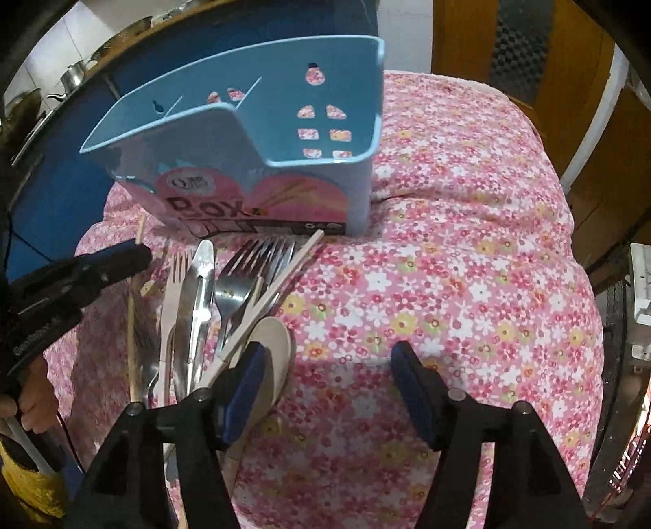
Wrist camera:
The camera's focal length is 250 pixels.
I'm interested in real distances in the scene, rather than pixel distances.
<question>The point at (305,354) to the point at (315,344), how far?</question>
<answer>0.3in</answer>
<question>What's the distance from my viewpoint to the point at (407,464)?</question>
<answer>3.7in</answer>
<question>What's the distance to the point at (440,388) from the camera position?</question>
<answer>3.0in</answer>
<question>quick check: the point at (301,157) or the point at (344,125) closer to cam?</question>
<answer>the point at (344,125)</answer>
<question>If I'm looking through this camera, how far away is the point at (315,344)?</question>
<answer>5.0in</answer>
